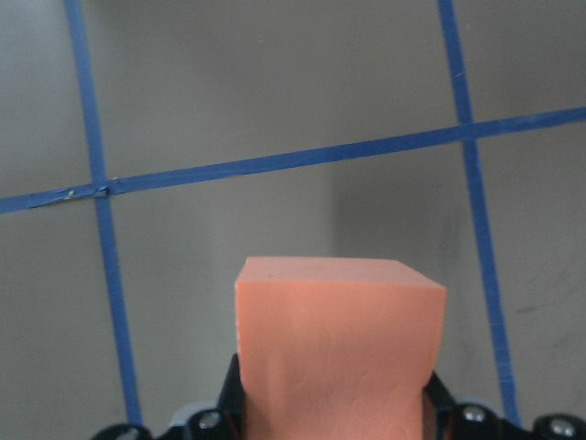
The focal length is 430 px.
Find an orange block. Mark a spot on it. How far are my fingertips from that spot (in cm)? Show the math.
Where the fingertips would meet: at (326, 374), depth ~ 16.0 cm
Orange block: at (341, 334), depth ~ 12.3 cm
Forward = object depth - fingertip depth = 12.3 - 16.0 = -3.7 cm
Right of the fingertips ~ 0.1 cm
Down from the fingertips ~ -2.5 cm
Distance = sqrt(forward**2 + right**2 + down**2) = sqrt((-3.7)**2 + 0.1**2 + (-2.5)**2) = 4.5 cm
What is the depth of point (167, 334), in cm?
28.0
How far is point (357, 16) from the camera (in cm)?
27.5
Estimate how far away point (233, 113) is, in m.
0.28
